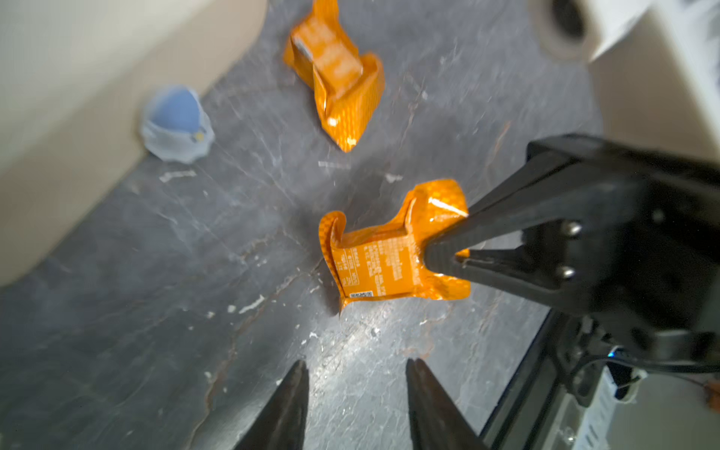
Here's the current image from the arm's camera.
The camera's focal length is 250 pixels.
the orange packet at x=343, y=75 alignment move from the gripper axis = Left: 9 mm, up: 96 mm
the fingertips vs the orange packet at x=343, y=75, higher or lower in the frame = Lower
